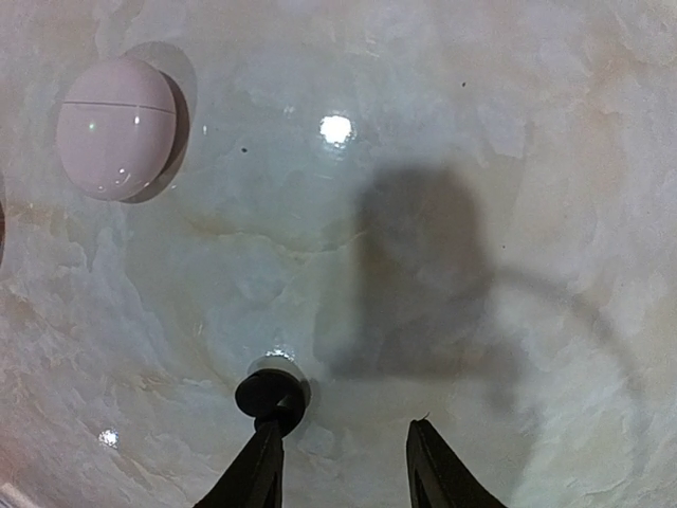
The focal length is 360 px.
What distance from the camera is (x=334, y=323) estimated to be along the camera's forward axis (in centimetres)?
11.8

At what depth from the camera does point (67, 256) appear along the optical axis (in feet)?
0.409

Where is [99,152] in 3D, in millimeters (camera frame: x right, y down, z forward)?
(-77, -32, 95)

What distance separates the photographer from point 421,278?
11.3cm

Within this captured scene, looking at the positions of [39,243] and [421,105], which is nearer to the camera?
[421,105]

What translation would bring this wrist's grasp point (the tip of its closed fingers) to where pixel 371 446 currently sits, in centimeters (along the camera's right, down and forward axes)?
(1.1, 2.3, 3.4)

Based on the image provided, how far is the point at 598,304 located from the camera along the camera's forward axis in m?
0.109

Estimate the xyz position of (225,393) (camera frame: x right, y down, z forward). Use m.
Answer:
(-0.044, 0.054, 0.128)

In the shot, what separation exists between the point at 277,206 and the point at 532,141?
85 millimetres

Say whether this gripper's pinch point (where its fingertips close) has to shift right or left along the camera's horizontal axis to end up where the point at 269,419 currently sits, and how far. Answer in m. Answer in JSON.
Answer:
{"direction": "left", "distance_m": 0.026}

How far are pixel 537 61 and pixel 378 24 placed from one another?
0.178 feet

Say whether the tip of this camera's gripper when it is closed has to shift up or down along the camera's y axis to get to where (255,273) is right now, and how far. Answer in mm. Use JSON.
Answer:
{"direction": "up", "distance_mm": 46}

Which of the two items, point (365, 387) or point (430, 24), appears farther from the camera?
point (365, 387)

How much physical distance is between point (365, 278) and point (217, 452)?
103mm

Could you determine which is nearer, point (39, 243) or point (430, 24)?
point (430, 24)

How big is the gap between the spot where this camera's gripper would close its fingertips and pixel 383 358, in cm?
3.4

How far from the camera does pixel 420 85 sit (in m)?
0.101

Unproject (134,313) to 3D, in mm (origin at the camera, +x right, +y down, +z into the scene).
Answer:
(-81, 24, 126)

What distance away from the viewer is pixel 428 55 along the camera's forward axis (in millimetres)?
99

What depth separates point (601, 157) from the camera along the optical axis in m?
0.099

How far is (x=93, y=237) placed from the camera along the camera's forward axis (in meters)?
0.122

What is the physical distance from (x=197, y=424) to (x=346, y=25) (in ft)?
0.530

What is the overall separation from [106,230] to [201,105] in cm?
6.1

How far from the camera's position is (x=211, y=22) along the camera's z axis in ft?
0.336

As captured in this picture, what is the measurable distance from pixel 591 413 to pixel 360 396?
0.332 ft
